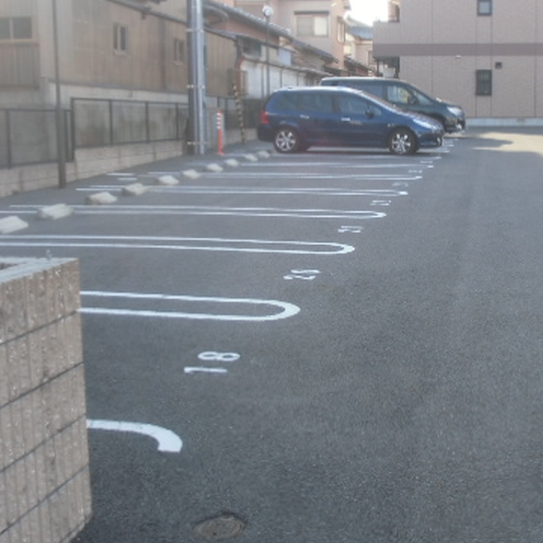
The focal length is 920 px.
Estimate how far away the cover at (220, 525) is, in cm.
347.3
